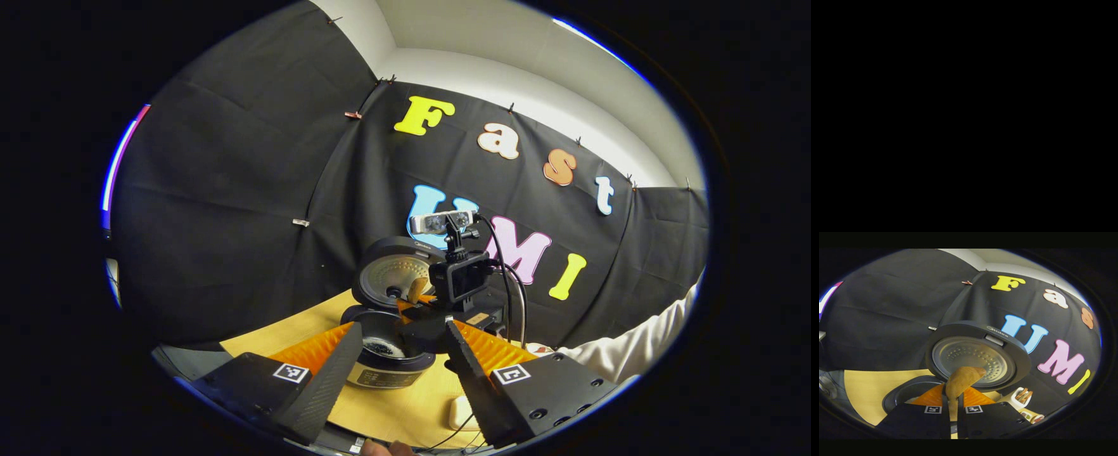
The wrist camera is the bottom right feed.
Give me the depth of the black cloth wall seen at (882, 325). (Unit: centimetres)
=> 55.4cm
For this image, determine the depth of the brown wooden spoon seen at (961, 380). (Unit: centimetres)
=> 10.0cm
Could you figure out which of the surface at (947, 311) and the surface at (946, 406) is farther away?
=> the surface at (947, 311)
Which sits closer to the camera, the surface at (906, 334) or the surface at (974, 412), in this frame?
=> the surface at (974, 412)
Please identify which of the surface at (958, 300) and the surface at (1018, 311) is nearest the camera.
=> the surface at (1018, 311)
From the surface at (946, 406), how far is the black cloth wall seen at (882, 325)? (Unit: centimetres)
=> 91.9cm
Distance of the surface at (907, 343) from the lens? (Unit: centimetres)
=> 74.8cm
